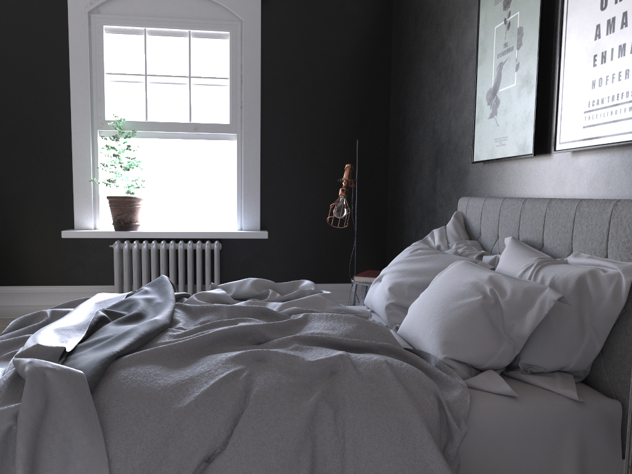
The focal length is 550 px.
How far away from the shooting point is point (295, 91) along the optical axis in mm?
5732

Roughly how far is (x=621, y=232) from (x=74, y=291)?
511 centimetres

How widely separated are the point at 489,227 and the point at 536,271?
0.88m

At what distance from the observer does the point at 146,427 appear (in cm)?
171

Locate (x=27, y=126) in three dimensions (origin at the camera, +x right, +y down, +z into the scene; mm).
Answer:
(-2860, -1207, 5425)

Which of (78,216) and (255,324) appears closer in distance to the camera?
(255,324)

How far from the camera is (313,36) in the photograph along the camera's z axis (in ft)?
18.7

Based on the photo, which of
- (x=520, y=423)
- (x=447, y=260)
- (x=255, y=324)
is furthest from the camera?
(x=447, y=260)

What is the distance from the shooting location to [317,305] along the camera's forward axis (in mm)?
2818

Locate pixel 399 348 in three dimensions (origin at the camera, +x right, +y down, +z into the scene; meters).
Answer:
(0.33, 0.40, 2.18)

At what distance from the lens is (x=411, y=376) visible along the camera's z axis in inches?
78.0

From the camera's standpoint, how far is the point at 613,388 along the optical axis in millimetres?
2079

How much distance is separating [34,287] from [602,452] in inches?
210

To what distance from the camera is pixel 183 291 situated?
17.9ft

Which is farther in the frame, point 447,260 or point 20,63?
point 20,63

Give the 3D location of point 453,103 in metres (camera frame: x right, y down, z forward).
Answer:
(1.03, -1.08, 4.12)

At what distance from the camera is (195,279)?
579 centimetres

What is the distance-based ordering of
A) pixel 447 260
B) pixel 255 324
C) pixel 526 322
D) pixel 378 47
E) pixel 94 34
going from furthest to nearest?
1. pixel 378 47
2. pixel 94 34
3. pixel 447 260
4. pixel 255 324
5. pixel 526 322

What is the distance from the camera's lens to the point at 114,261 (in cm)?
530

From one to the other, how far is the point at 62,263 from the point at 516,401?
4.93m

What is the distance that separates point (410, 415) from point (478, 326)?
1.70ft

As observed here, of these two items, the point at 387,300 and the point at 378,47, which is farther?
the point at 378,47

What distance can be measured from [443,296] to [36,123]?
477cm
